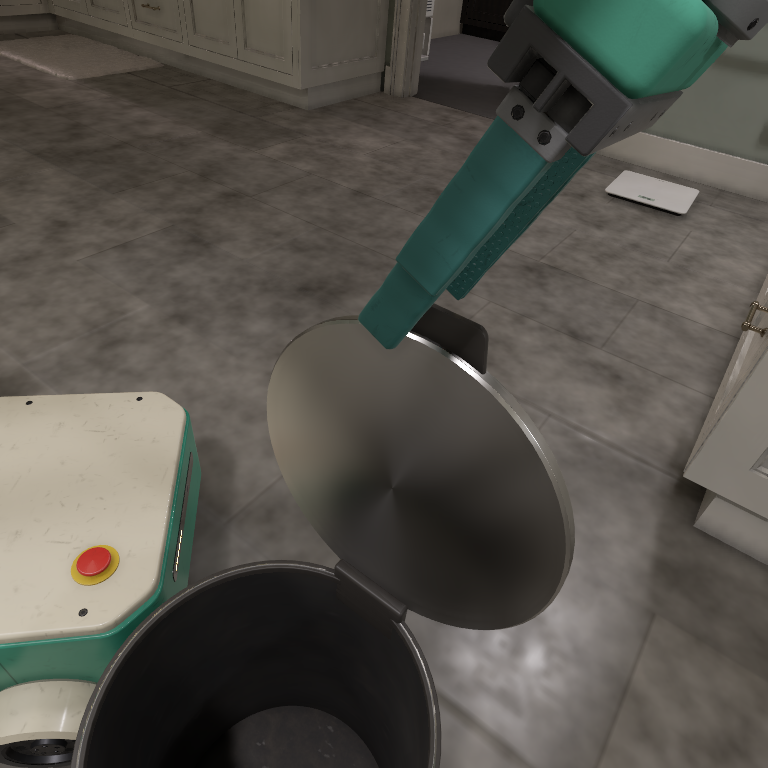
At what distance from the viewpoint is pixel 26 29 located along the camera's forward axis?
3350 mm

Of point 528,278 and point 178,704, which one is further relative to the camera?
point 528,278

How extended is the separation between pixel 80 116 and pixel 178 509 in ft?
7.507

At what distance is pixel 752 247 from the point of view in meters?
1.883

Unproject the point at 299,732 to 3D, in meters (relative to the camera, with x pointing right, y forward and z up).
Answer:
(-0.101, 0.665, -0.416)

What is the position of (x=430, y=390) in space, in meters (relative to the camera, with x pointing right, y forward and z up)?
(0.027, 0.327, -0.004)

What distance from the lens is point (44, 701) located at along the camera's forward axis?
0.576 meters

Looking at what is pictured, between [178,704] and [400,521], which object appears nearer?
[400,521]

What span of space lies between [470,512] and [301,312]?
1.084 meters

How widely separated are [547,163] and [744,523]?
3.100 ft

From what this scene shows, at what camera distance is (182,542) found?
27.98 inches

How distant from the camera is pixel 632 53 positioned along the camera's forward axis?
16.3 cm

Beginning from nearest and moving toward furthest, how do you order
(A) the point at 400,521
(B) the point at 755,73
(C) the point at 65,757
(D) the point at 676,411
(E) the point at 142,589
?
(A) the point at 400,521
(E) the point at 142,589
(C) the point at 65,757
(D) the point at 676,411
(B) the point at 755,73

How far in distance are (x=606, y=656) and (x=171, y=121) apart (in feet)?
8.160

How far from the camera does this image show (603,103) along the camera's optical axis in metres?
0.173

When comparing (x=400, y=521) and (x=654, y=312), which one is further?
(x=654, y=312)

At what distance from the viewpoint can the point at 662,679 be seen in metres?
0.774

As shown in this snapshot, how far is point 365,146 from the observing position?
7.626 feet

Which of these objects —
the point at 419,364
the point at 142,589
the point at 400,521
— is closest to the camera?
the point at 419,364

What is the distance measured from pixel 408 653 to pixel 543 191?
35.6cm

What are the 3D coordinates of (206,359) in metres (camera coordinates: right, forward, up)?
(-0.385, 1.209, 0.053)

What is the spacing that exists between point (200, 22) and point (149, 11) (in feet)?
1.301

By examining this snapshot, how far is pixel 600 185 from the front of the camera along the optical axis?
2.208 meters
